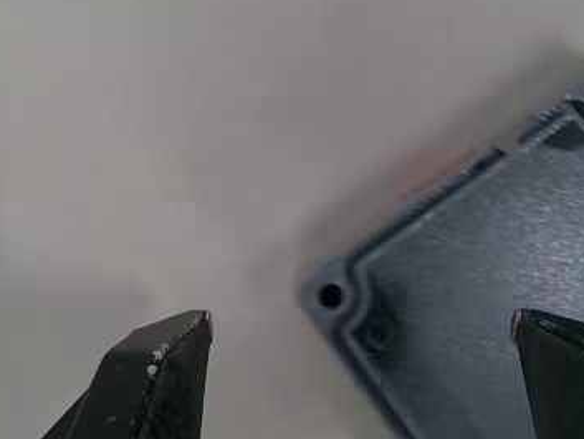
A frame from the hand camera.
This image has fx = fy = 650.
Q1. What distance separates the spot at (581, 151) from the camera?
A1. Around 0.119 m.

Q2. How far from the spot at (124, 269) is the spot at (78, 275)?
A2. It's about 0.008 m.

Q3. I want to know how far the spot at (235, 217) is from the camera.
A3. Depth: 0.114 m.

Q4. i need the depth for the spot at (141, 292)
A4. Estimated at 0.112 m.

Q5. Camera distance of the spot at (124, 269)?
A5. That's 0.113 m.

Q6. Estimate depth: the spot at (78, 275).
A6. I'd say 0.112 m.

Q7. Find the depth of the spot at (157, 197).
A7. Depth: 0.114 m.

